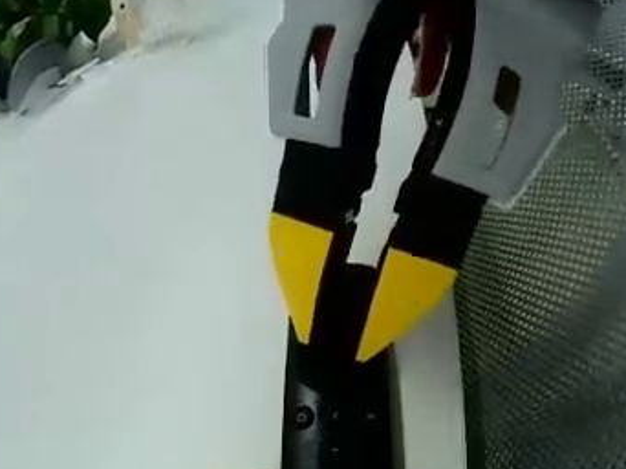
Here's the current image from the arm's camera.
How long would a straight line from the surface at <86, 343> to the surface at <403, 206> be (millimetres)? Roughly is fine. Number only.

161

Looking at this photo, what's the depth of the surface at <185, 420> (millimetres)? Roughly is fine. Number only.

136

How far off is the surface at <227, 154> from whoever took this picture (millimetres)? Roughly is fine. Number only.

260

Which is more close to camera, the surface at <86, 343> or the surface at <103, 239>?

surface at <86, 343>

